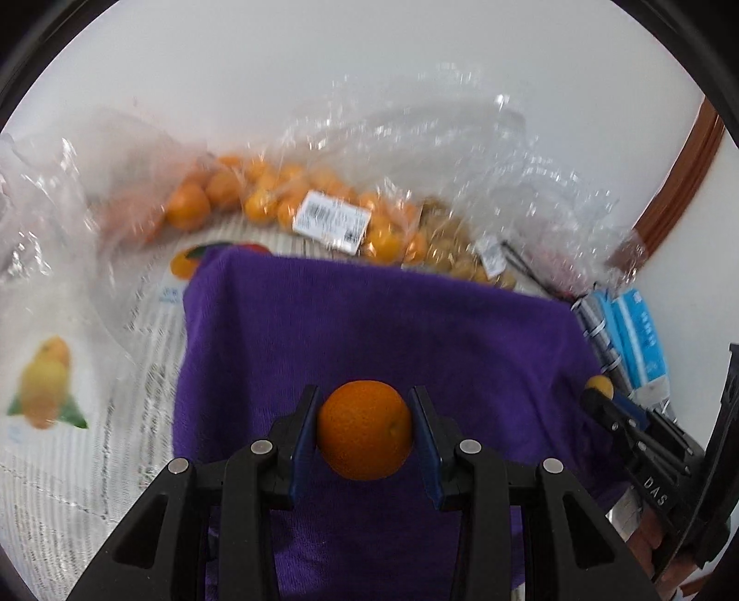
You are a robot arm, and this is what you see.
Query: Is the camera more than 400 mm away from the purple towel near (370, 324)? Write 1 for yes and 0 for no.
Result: 0
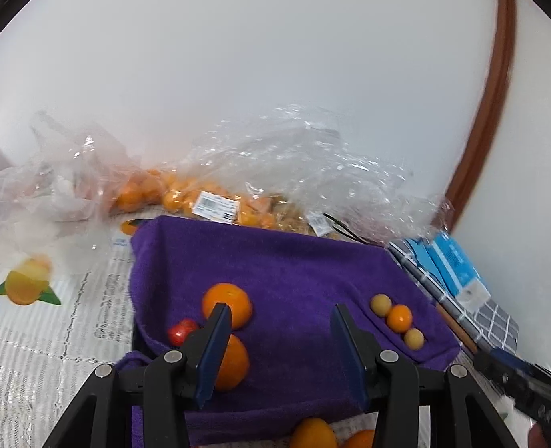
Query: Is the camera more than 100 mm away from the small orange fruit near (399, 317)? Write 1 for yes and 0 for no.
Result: 1
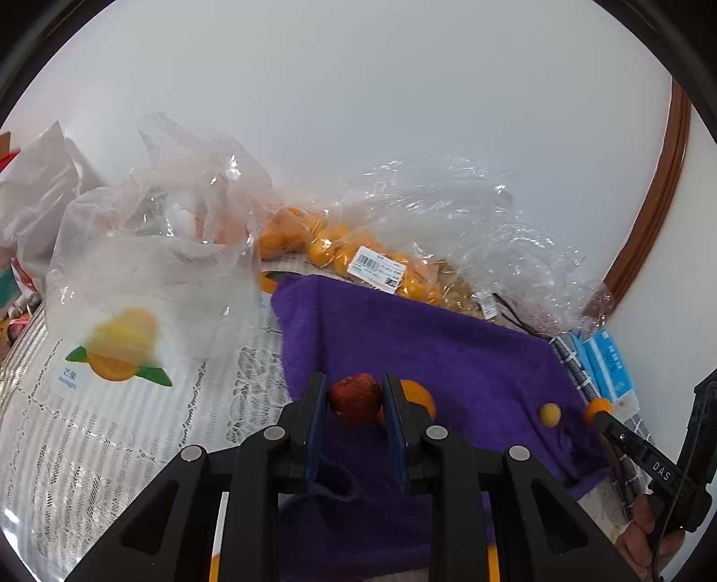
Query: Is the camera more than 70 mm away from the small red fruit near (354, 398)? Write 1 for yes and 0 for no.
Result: 1
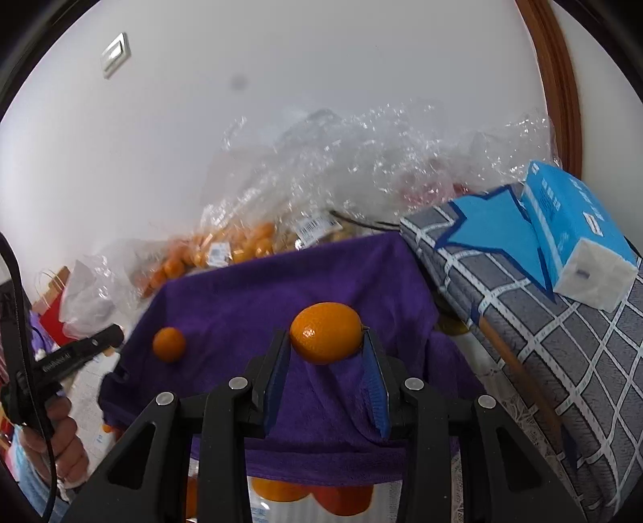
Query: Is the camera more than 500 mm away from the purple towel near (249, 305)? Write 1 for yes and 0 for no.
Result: 0
